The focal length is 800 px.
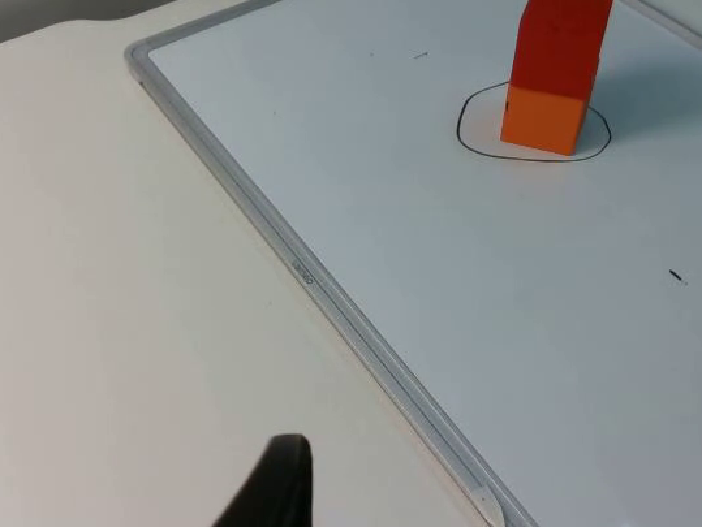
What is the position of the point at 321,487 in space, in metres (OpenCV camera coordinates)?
(-0.015, 0.114, 0.408)

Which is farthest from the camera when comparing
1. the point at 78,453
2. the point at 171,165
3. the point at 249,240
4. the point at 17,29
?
the point at 17,29

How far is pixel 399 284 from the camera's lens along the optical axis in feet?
1.603

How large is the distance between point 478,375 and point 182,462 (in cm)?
16.6

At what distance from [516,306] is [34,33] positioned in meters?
0.485

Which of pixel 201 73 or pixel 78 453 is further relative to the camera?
pixel 201 73

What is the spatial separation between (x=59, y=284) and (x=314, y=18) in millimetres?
322

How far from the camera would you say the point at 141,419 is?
43.8 cm

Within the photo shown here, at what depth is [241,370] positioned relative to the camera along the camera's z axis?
17.97 inches

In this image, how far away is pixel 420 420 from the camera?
0.429 m

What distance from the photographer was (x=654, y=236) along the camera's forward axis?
506mm

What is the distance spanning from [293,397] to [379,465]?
0.205 ft

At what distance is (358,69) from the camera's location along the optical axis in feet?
2.076

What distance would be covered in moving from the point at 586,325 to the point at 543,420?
2.75 inches

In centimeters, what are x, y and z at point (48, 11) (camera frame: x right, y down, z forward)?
(-27.5, -23.1, 73.5)

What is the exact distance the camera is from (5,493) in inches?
16.24

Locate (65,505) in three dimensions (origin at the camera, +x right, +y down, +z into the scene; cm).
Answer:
(-14.4, 12.2, 40.7)

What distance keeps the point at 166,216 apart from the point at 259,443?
0.613 feet

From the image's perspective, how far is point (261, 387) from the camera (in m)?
0.448

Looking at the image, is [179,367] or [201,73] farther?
[201,73]

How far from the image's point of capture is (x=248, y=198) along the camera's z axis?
54.3cm

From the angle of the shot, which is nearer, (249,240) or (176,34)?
(249,240)

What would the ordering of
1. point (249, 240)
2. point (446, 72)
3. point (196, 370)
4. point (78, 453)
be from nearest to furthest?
point (78, 453)
point (196, 370)
point (249, 240)
point (446, 72)
